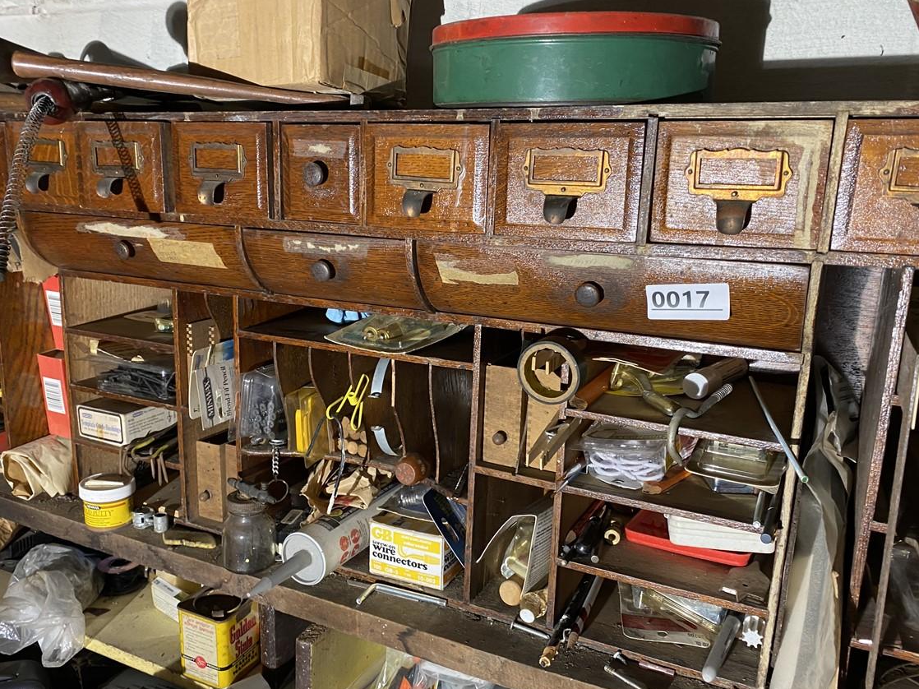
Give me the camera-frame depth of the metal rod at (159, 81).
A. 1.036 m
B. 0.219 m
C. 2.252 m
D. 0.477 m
A
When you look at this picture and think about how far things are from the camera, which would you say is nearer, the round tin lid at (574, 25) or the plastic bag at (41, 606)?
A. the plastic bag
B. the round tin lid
B
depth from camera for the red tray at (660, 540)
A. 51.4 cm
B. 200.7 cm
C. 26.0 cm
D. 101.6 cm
D
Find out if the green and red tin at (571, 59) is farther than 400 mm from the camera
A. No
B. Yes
B
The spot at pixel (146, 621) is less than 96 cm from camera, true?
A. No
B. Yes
A
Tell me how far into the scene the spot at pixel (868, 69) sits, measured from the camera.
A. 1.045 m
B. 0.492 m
A
